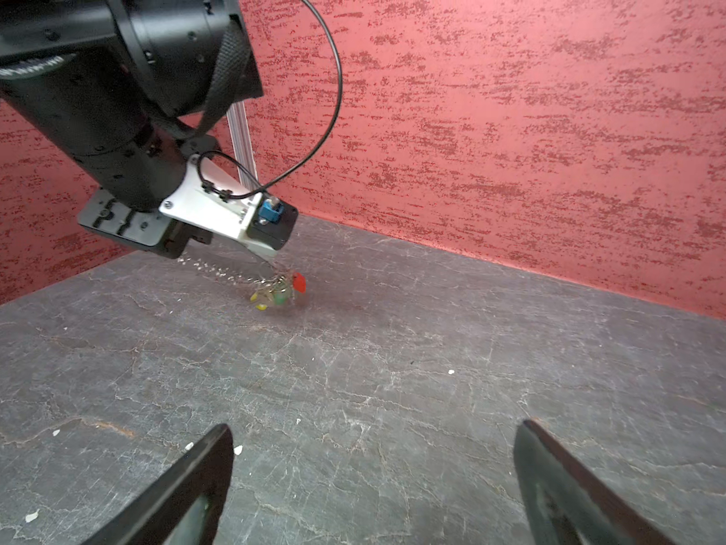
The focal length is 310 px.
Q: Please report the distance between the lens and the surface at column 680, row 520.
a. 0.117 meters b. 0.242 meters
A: b
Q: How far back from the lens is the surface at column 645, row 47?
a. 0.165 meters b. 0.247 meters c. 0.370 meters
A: c
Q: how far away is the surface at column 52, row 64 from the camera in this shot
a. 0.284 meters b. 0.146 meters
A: b
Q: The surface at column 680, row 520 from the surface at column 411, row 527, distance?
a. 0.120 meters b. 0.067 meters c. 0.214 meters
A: c
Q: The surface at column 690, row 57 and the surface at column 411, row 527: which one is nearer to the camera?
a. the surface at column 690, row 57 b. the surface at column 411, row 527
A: b
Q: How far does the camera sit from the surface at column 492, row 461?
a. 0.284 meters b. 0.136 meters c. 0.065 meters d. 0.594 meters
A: a
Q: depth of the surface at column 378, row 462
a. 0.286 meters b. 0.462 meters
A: a
